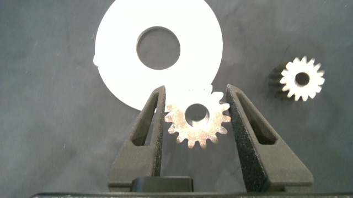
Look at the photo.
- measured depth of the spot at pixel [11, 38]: 8.2 in.
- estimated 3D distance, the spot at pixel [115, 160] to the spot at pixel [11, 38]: 9.4 in.
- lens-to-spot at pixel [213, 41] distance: 7.6 in.
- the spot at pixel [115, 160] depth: 2.8 in.
